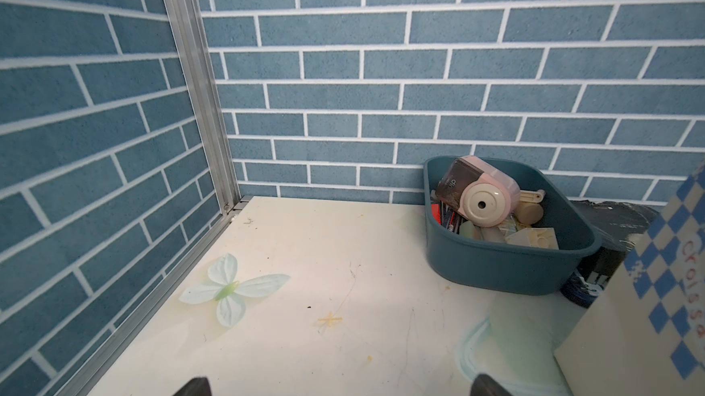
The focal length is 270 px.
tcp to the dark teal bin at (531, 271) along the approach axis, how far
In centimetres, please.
It's 15.5 cm.
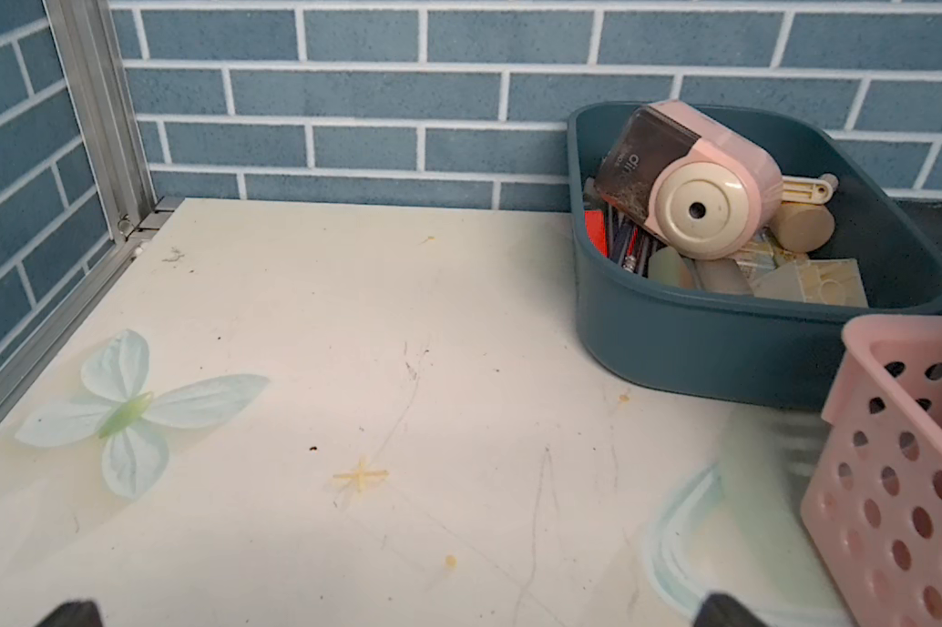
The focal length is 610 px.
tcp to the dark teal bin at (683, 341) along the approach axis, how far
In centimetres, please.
It's 17.4 cm.
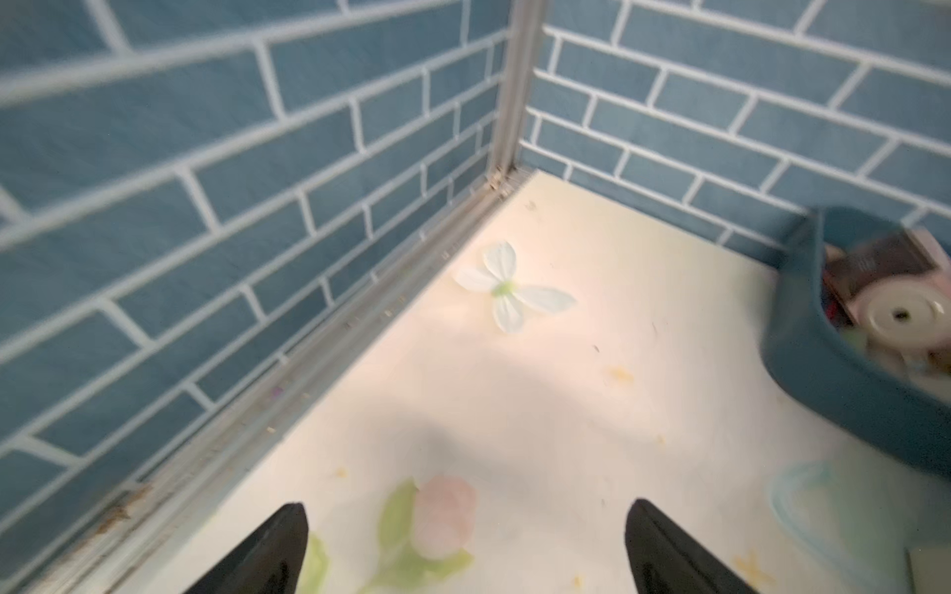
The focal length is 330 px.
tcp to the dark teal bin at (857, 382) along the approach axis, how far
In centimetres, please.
It's 12.8 cm.
